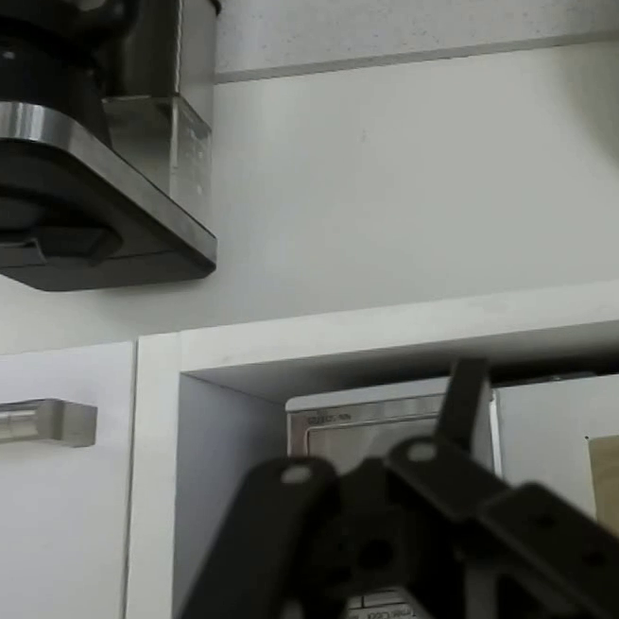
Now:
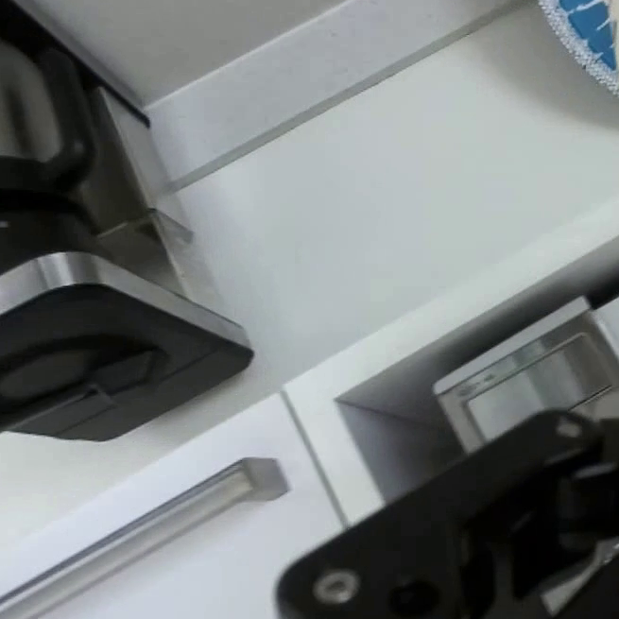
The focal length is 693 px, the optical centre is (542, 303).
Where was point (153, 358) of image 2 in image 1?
[103, 237]
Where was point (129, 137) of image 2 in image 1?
[187, 17]
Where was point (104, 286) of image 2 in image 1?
[68, 154]
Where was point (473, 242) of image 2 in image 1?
[471, 248]
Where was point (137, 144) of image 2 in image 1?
[193, 26]
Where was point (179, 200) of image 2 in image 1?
[213, 94]
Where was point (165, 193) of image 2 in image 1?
[202, 82]
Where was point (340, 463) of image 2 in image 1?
[154, 440]
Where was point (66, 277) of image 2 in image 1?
[36, 131]
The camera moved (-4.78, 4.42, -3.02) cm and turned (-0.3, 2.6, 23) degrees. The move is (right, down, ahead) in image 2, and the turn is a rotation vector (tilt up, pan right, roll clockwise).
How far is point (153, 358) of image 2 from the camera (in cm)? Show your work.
In image 1: (103, 237)
Lens distortion: small
Corrected for the turn = (103, 237) rotated by (0.3, -2.6, -23) degrees = (67, 420)
Shift in x = 67 - 153 = -86 px
Pixels from centre = 67 - 542 = -475 px
Depth = (focal length * move right - pixels from centre * move ahead) / shift = (693 * (-4.78) - (-475) * (-3.02)) / (-86) = (-3312.54 - 1434.5) / (-86) = -4747.04 / (-86) = 55.2 cm
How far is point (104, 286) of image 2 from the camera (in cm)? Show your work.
In image 1: (68, 154)
Lens distortion: small
Corrected for the turn = (68, 154) rotated by (0.3, -2.6, -23) degrees = (-2, 355)
Shift in x = -2 - 104 = -106 px
Pixels from centre = -2 - 542 = -544 px
Depth = (focal length * move right - pixels from centre * move ahead) / shift = (693 * (-4.78) - (-544) * (-3.02)) / (-106) = (-3312.54 - 1642.88) / (-106) = -4955.42 / (-106) = 46.7 cm
